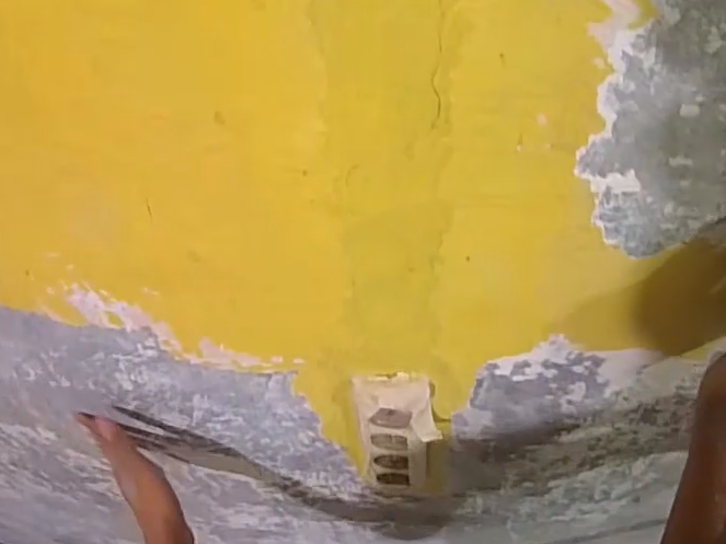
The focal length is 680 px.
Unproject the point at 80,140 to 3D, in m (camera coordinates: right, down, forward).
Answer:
(-0.142, -0.066, 0.314)

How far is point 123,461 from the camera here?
55.7 cm

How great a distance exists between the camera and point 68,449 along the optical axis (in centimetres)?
76.1

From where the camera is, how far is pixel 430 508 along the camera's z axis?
78.0 cm

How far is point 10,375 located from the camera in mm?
579

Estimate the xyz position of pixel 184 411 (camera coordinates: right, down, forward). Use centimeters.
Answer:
(-16.2, 12.6, 58.7)

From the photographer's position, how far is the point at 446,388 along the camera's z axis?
0.499m

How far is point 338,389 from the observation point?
51.1 cm

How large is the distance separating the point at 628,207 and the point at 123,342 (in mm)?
367

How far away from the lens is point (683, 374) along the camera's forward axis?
46.6 centimetres

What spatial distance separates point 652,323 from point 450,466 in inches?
11.93

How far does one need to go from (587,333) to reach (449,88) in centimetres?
22.7

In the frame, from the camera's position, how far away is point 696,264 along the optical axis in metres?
0.357

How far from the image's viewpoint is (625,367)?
0.462 metres

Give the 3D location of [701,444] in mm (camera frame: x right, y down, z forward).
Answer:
(206, 106, 365)

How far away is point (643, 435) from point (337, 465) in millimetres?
305
